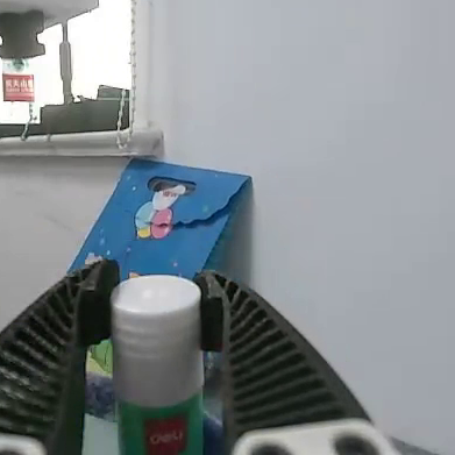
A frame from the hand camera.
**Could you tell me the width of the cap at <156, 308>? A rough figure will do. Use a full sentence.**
The span of the cap at <156, 308> from edge to edge is 2 cm.

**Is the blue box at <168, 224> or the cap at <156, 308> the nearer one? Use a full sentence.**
Measured from the camera, the closer of the blue box at <168, 224> and the cap at <156, 308> is the cap.

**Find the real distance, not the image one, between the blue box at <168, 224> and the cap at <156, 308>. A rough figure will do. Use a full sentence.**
The 3D distance between the blue box at <168, 224> and the cap at <156, 308> comes to 45 cm.

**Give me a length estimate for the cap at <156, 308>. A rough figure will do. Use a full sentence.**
The true length of the cap at <156, 308>, not its pixel size, is 3 cm.

